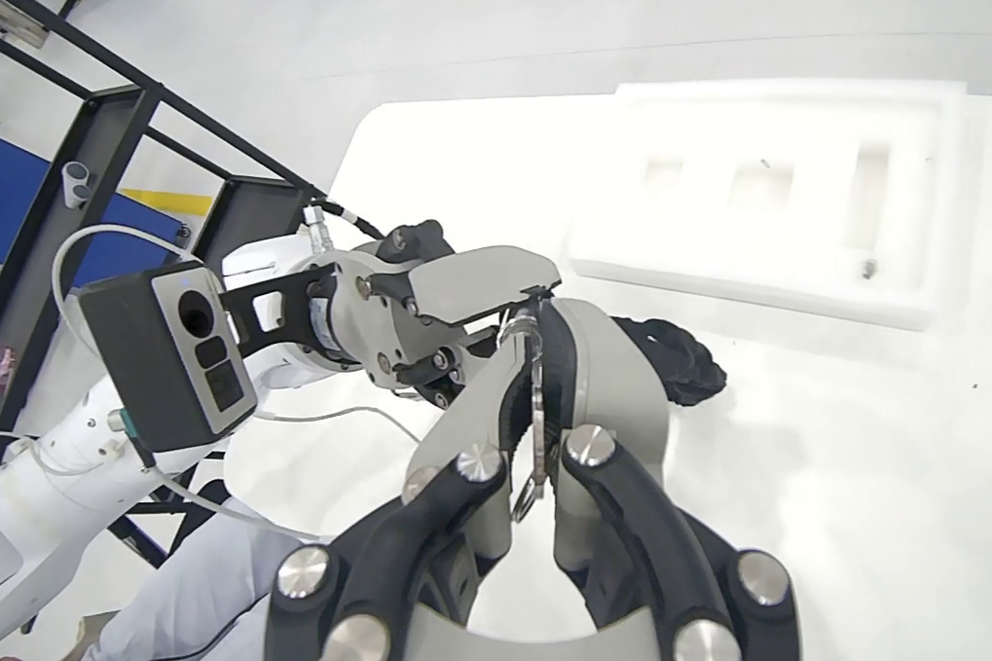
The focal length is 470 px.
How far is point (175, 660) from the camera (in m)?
0.612
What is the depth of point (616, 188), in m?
0.463
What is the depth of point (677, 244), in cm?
42.5
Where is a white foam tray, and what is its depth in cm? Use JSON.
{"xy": [767, 256], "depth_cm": 39.1}
